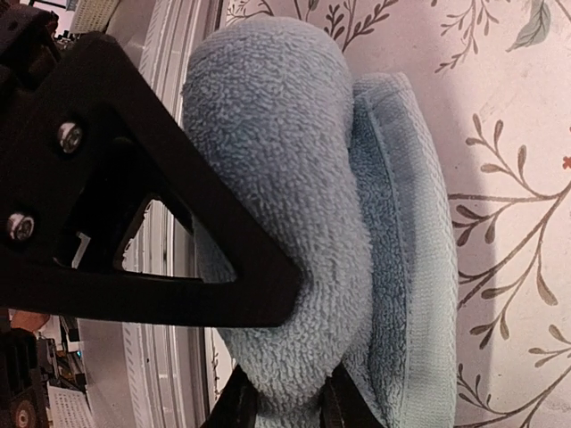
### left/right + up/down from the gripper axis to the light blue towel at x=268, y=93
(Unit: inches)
0.2 left and 3.3 up

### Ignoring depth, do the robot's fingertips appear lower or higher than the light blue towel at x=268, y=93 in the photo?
lower

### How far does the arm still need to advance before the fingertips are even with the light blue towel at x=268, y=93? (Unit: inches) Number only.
0.5

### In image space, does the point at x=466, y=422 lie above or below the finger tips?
below

